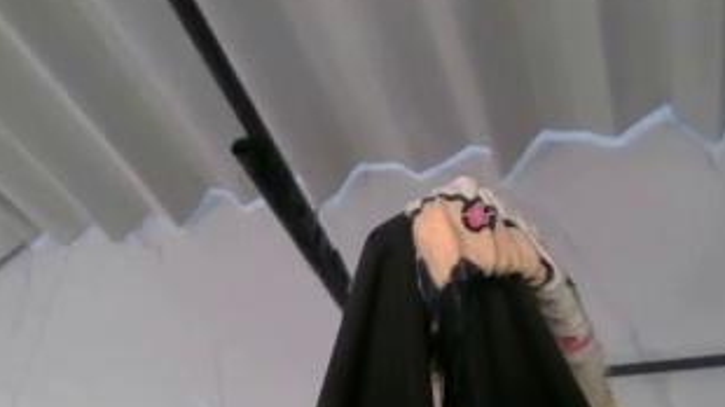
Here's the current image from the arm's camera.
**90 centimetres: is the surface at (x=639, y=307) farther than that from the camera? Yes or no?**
yes

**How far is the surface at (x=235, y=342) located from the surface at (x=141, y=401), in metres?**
about 0.228 metres

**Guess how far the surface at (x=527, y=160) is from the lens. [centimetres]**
about 161.2 centimetres

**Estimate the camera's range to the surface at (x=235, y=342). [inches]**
about 61.3 inches

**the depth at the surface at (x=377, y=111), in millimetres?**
about 1580 millimetres

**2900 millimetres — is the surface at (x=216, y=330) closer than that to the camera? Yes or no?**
yes

